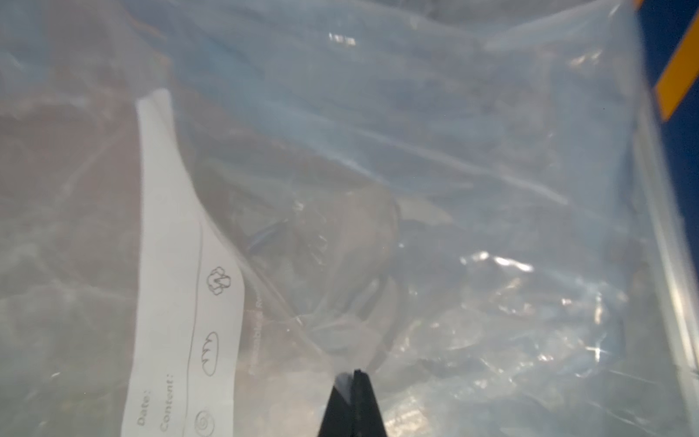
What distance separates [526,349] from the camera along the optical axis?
0.544 ft

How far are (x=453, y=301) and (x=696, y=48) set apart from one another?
0.238 metres

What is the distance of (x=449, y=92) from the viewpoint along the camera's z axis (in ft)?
0.529

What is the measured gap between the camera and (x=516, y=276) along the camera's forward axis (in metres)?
0.165

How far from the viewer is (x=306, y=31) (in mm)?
153

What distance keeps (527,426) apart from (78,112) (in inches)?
11.07

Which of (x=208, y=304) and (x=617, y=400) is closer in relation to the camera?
(x=208, y=304)

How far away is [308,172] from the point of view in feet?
0.500

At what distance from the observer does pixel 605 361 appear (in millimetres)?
172

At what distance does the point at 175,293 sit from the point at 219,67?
0.106 metres

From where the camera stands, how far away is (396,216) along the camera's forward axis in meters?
0.157

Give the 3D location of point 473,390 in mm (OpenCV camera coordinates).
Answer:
(70, 90, 162)

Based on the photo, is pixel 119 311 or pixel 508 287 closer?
pixel 119 311

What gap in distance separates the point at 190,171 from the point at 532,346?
8.11 inches

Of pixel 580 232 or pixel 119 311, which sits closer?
pixel 119 311

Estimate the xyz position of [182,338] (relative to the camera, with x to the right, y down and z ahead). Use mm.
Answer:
(-82, 55, 144)

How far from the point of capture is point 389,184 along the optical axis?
0.515 ft
